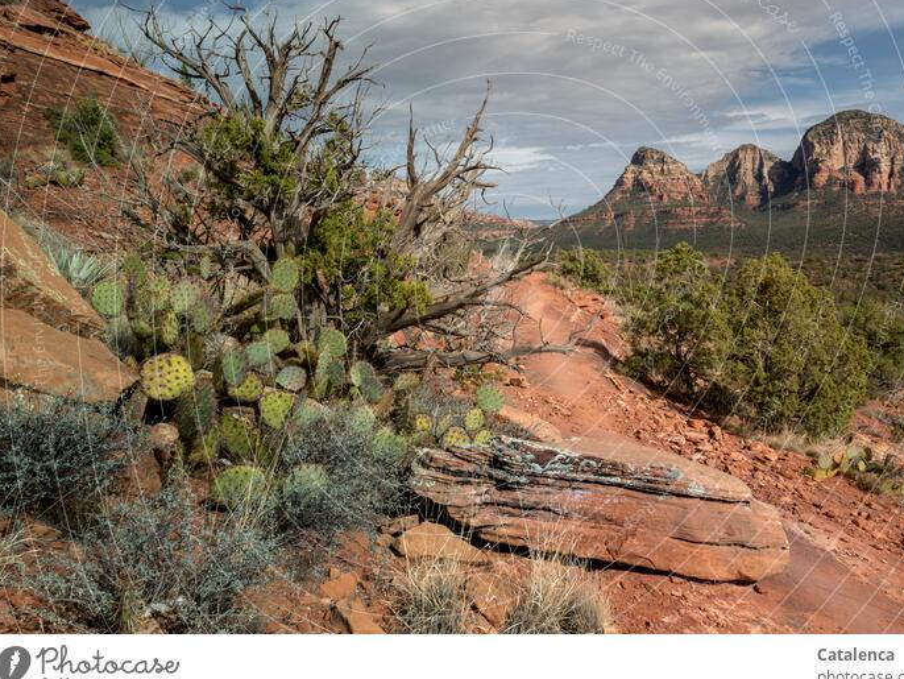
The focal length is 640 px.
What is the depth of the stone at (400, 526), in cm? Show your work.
Edge pixels: (382, 533), (419, 516)
Real span ≈ 34.9 cm
Apparent span = √((419 − 382)² + (533 − 516)²) = 41 px
Distance = focal length × real span ÷ apparent span = 640 × 34.9 ÷ 41 = 544.8 cm
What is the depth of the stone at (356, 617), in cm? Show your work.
Edge pixels: (334, 604), (384, 634)
Real span ≈ 38.2 cm
Apparent span = √((384 − 334)² + (634 − 604)²) = 58 px
Distance = focal length × real span ÷ apparent span = 640 × 38.2 ÷ 58 = 421.5 cm
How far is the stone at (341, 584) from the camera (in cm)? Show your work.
Edge pixels: (319, 586), (357, 586)
Real span ≈ 26.9 cm
Apparent span = 357 − 319 = 38 px
Distance = focal length × real span ÷ apparent span = 640 × 26.9 ÷ 38 = 453.1 cm
